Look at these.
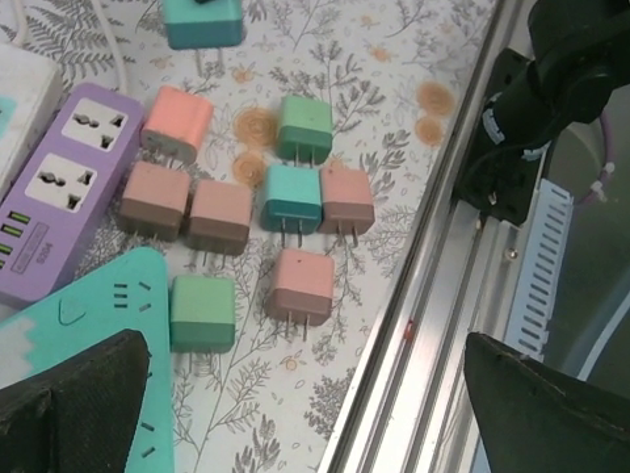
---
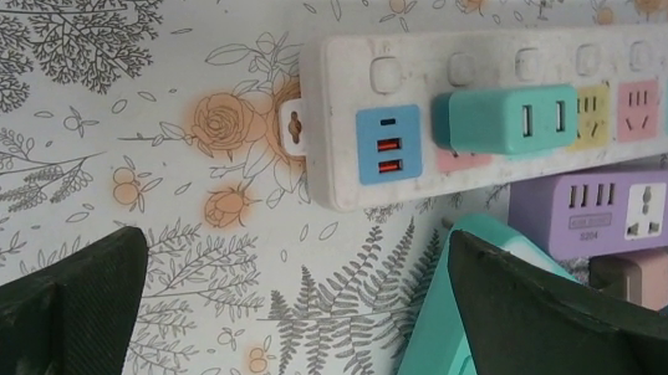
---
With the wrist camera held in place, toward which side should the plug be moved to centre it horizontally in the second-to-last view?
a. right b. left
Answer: a. right
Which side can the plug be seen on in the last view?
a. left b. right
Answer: b. right
